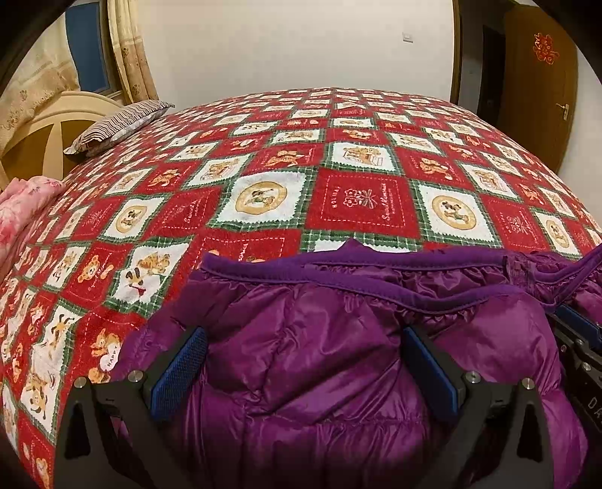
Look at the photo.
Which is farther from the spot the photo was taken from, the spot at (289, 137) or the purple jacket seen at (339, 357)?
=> The spot at (289, 137)
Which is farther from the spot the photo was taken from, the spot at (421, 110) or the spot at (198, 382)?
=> The spot at (421, 110)
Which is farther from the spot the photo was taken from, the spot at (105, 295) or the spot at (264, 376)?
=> The spot at (105, 295)
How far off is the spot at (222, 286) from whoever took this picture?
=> 11.1 cm
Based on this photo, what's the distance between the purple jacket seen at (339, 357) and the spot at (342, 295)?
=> 2.9 cm
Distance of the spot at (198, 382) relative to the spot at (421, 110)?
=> 74.7 cm
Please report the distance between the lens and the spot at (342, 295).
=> 10.5 cm
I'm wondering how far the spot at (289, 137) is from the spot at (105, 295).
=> 33.4 cm
